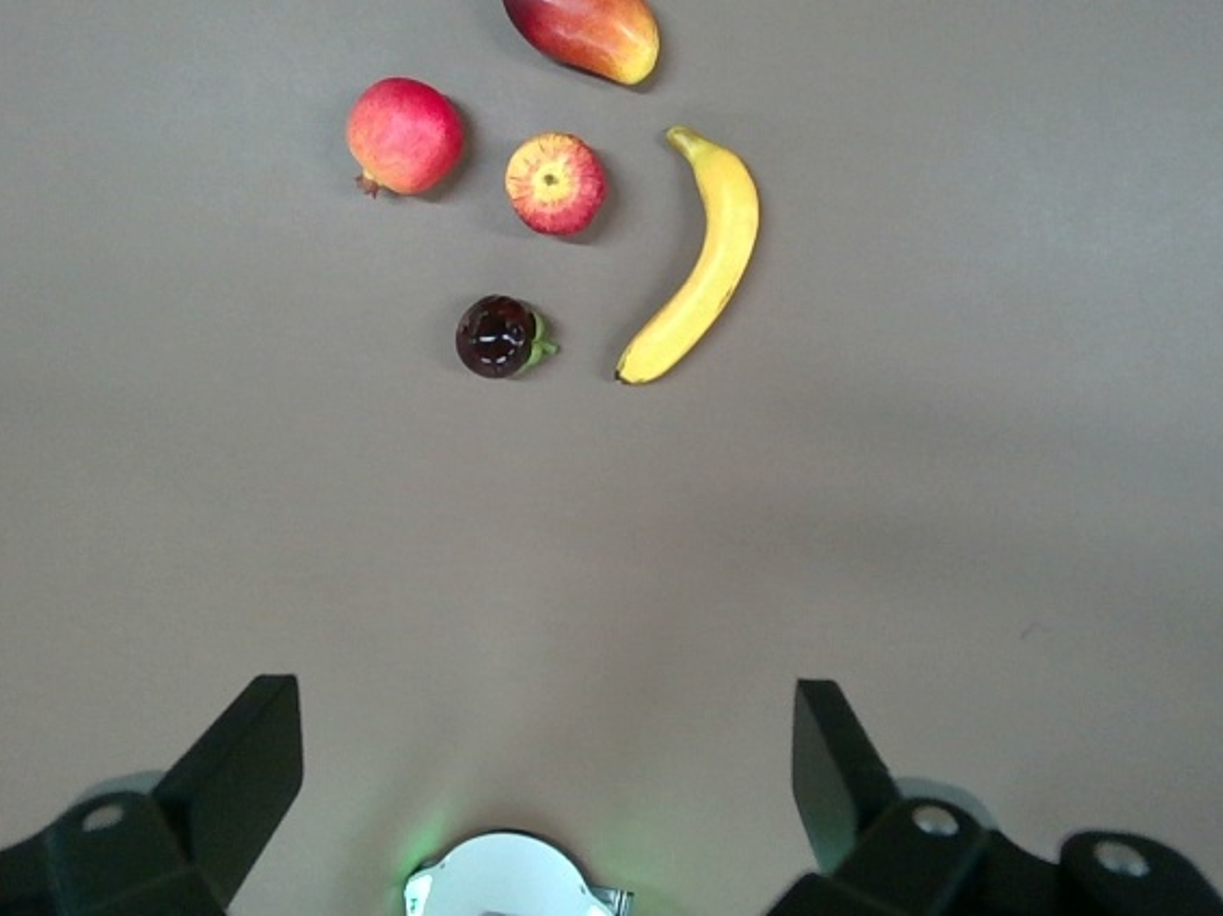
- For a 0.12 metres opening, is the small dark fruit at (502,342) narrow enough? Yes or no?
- yes
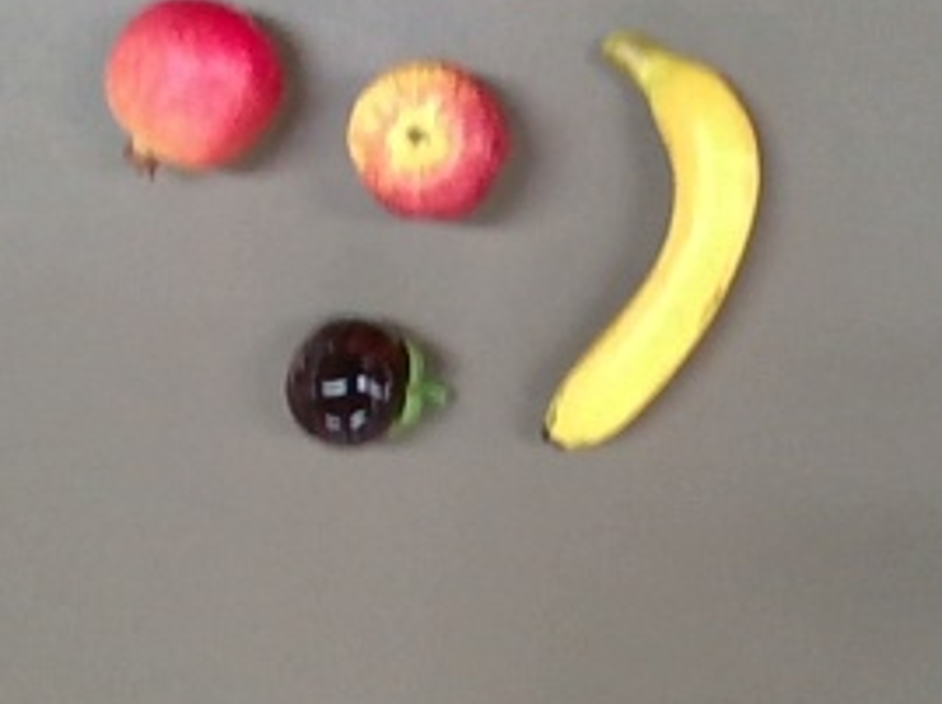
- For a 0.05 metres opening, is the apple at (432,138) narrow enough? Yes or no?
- no
